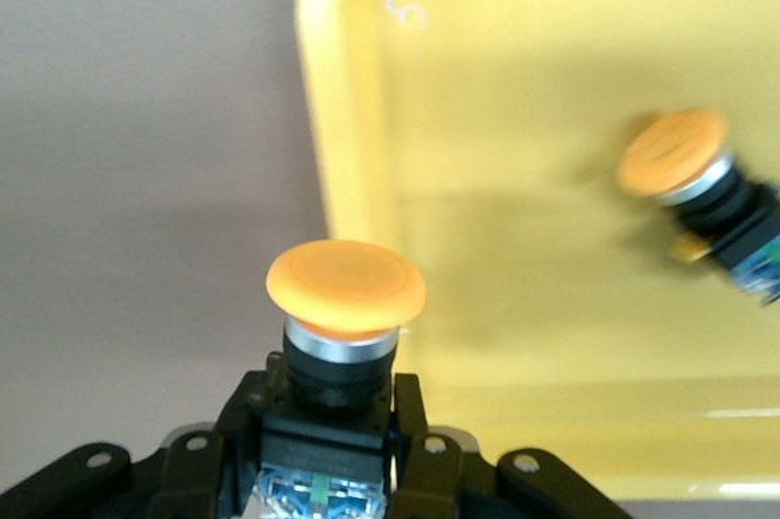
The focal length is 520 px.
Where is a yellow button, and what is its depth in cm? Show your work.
Position in the image: (348, 289)
Edges: (267, 289), (424, 289)
Apparent size = 424 - 267 = 157 px
Actual size ≈ 3.7 cm
Depth = focal length * actual size / apparent size = 520 * 3.7 / 157 = 12.3 cm
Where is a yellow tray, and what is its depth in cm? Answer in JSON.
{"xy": [495, 35], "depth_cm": 20.0}
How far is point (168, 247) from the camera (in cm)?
25.1
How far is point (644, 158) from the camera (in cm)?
19.6
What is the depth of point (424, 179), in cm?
22.4
